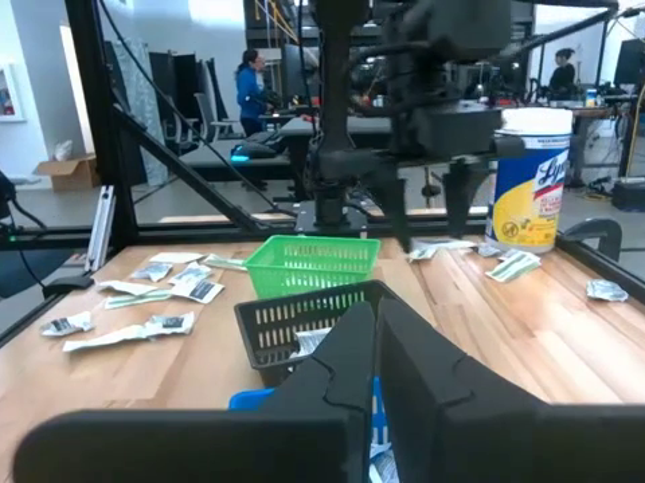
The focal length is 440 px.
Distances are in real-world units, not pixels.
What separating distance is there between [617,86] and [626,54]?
21.4 centimetres

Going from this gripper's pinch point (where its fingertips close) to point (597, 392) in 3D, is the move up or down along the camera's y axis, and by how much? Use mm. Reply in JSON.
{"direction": "down", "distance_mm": 110}

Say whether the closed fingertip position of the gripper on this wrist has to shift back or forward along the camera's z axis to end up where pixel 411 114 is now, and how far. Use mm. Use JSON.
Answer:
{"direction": "forward", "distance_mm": 260}

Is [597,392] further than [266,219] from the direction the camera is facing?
No

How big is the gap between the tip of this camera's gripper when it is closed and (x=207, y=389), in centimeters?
32.4

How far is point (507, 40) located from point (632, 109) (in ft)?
11.016

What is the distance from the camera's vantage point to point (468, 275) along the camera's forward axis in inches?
23.53

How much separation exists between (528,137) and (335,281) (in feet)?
1.178

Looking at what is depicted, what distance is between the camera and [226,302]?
1.812 feet

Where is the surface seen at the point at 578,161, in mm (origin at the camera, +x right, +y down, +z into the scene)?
(2128, -663, 3521)

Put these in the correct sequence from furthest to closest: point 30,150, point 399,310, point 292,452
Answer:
point 30,150, point 399,310, point 292,452

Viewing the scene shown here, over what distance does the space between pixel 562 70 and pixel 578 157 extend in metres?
0.715

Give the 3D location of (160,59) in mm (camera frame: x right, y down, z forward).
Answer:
(-1378, -1554, 3753)

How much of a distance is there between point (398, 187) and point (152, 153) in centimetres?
53.4

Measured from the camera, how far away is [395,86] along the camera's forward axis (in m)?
0.380

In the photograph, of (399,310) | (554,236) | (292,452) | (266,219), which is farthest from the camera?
(266,219)

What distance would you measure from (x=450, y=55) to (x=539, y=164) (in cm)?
37.6

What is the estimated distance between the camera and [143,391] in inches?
15.41

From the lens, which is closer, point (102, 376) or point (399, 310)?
point (399, 310)

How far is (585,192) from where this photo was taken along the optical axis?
10.994 ft

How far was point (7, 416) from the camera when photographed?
368mm

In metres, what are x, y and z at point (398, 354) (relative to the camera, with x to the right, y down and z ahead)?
(0.014, 0.021, 0.080)

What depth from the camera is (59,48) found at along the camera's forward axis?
401.5 centimetres

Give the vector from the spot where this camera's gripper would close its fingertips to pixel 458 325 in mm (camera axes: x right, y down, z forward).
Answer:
(137, 74, 366)

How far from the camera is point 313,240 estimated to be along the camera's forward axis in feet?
1.982

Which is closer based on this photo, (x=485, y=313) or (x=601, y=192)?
(x=485, y=313)

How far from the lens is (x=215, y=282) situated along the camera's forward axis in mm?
611
